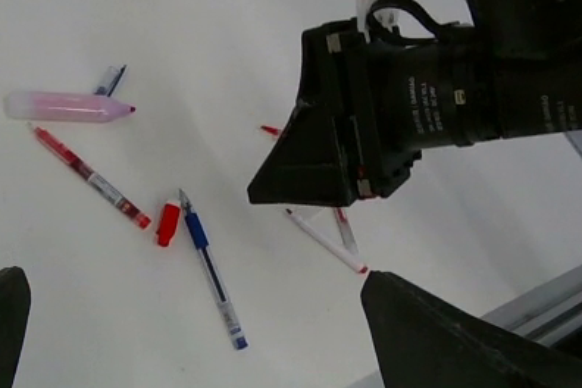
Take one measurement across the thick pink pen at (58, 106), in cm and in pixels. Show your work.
True span ≈ 10.4 cm
Edges: (4, 104), (134, 110)
Span in the image = √((134 - 4)² + (110 - 104)²) = 130 px
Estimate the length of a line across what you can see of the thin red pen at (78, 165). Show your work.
True span ≈ 12.0 cm
Edges: (32, 126), (148, 225)
Span in the image = √((148 - 32)² + (225 - 126)²) = 153 px
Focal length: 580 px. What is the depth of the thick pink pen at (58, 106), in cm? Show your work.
Depth = focal length × true span / span in the image = 580 × 10.4 / 130 = 46.4 cm
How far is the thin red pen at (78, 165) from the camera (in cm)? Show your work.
Depth = focal length × true span / span in the image = 580 × 12.0 / 153 = 45.5 cm
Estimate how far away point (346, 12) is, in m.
0.691
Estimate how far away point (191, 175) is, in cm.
48.7
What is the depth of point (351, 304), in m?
0.486
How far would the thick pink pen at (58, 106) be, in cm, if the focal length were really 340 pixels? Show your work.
Depth = focal length × true span / span in the image = 340 × 10.4 / 130 = 27.2 cm
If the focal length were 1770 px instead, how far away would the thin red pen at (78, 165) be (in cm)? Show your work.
Depth = focal length × true span / span in the image = 1770 × 12.0 / 153 = 138.8 cm
